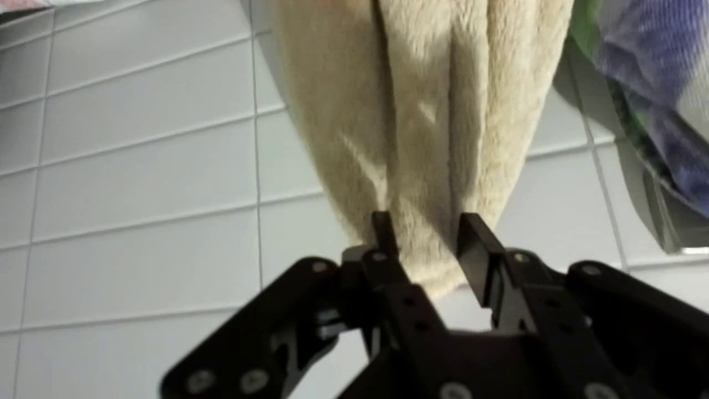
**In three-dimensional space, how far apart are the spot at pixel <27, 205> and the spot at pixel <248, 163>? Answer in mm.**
224 millimeters

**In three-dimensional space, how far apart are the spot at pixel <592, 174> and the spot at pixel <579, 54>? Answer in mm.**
79 millimeters

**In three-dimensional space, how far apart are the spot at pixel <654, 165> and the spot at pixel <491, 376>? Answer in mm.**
175 millimeters

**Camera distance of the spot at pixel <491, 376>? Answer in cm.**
8.1 centimeters

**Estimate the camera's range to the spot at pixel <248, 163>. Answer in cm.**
31.1 centimeters

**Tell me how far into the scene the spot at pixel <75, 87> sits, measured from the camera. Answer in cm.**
37.7 centimeters

